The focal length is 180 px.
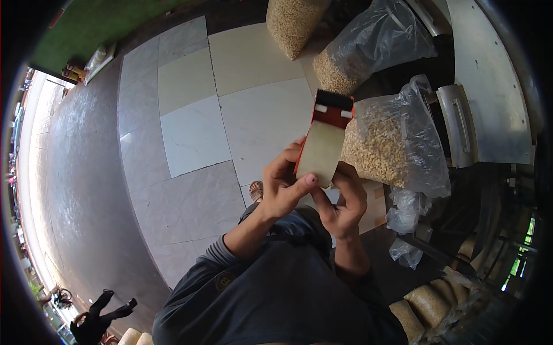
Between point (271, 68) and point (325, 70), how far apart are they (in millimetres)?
564

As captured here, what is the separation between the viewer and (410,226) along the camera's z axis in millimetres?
1405

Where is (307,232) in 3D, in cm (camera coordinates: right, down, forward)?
(8.7, 18.1, 51.4)

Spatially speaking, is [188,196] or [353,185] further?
[188,196]

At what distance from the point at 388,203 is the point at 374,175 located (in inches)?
50.91

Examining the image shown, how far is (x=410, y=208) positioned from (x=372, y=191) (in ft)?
1.489

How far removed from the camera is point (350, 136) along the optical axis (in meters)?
0.735

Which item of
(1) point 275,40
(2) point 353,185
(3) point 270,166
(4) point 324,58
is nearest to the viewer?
(2) point 353,185

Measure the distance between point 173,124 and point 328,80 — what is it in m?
1.471

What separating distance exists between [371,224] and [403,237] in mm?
452

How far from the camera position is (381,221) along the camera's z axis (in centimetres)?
167.0

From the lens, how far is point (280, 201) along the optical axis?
25.8cm

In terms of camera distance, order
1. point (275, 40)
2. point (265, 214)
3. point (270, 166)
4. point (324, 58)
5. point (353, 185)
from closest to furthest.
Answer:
point (353, 185) < point (270, 166) < point (265, 214) < point (324, 58) < point (275, 40)

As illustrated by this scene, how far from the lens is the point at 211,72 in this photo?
1448 mm

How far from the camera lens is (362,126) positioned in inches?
26.54

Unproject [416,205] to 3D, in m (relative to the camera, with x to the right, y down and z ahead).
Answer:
(1.364, 0.319, 1.339)

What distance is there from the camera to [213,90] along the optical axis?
1474mm

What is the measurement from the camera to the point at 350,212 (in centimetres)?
24.1

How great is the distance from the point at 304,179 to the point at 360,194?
8.6 cm

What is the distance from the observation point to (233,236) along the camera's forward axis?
13.25 inches

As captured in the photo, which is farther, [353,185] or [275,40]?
[275,40]

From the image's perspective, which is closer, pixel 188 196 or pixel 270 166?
pixel 270 166

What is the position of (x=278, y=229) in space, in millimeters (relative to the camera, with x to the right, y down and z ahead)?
(0, 161, 493)
